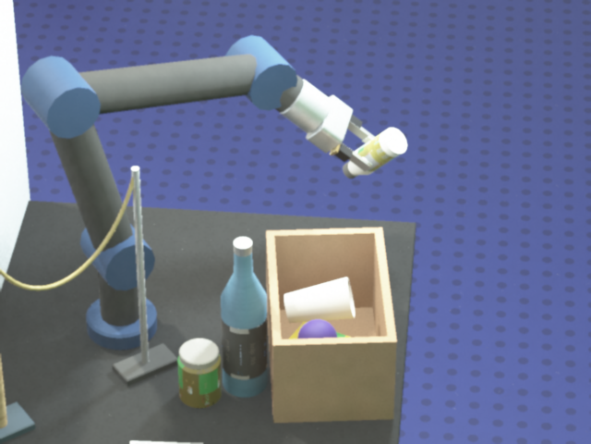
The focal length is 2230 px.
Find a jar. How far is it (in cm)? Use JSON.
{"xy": [199, 373], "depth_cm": 367.7}
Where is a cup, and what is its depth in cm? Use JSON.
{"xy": [320, 302], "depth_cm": 374.7}
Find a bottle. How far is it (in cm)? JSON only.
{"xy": [378, 152], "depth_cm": 392.5}
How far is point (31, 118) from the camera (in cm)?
555.5
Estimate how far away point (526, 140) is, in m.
5.487
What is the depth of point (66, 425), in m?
3.699
